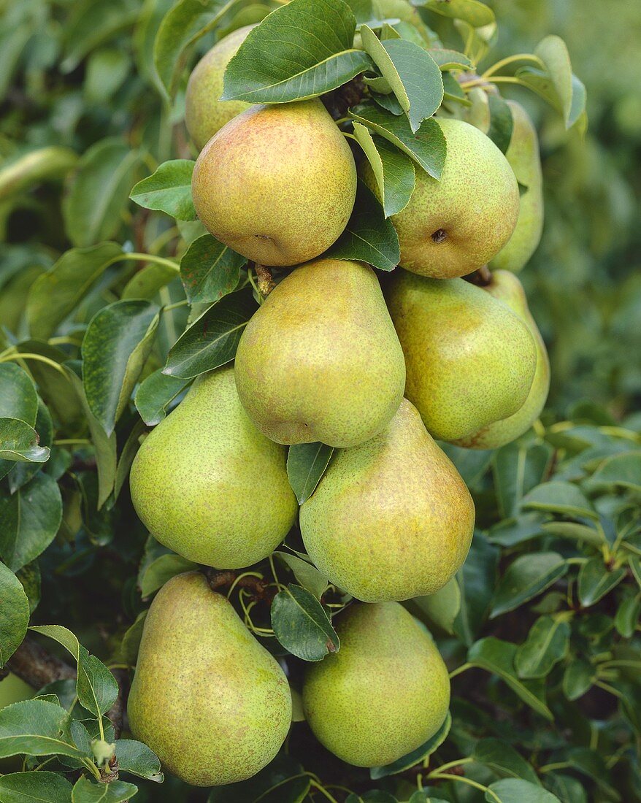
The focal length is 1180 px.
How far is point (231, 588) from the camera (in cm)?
54.4
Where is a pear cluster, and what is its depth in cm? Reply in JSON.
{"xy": [336, 403], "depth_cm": 47.3}
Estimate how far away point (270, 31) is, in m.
0.498
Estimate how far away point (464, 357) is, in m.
0.519
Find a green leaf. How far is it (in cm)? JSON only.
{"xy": [115, 356], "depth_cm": 58.1}
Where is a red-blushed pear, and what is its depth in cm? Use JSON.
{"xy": [206, 688], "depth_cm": 50.4}
